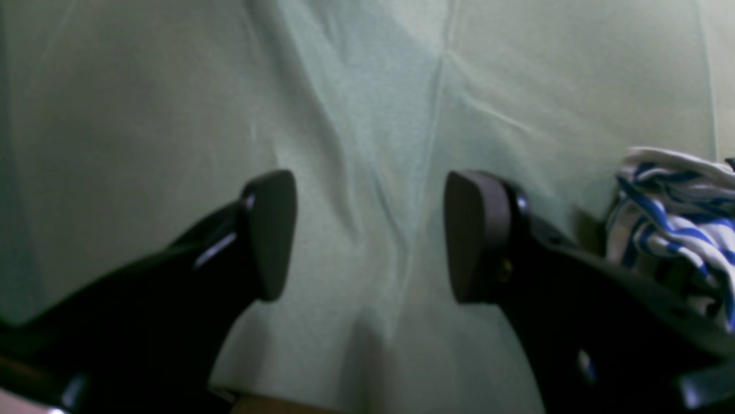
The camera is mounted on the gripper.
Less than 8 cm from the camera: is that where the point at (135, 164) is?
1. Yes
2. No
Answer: 2.
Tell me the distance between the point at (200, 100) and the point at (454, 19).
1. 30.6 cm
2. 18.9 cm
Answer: 2.
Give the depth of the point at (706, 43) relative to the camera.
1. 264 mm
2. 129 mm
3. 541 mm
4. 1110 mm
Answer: 1.
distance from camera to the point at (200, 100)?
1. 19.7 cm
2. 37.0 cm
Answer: 1.
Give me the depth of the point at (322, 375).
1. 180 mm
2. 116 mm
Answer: 1.
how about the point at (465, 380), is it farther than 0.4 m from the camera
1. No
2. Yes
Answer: 1.
